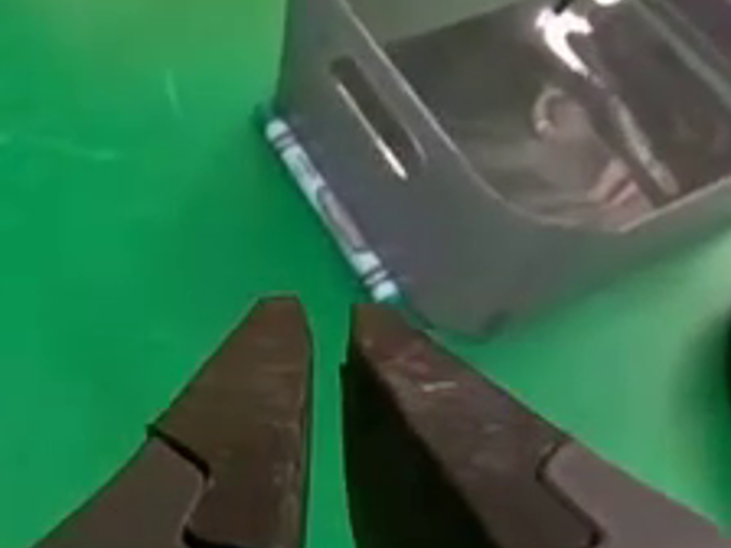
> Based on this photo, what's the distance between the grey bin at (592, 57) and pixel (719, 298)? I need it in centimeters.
11.3cm
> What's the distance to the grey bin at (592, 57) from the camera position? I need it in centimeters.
44.6cm
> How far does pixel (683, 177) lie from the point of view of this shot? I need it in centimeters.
42.3cm
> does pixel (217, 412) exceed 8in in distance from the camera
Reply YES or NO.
NO
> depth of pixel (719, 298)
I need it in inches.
15.7in
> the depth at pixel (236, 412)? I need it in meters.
0.080m
